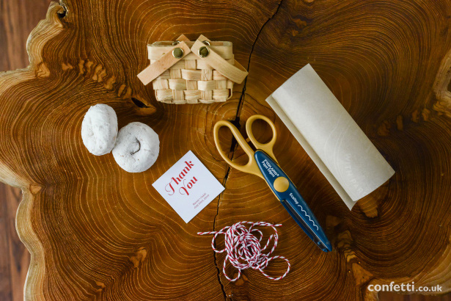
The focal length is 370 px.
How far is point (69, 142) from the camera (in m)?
0.38
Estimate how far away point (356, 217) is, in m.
0.38
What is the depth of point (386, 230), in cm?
37.9
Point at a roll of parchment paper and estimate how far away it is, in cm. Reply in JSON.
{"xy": [329, 136], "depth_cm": 35.9}
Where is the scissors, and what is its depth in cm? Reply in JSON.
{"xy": [273, 177], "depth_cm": 36.7}
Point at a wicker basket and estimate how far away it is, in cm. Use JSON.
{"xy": [192, 70], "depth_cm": 35.4}
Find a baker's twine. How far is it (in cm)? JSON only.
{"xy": [247, 247], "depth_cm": 37.9}
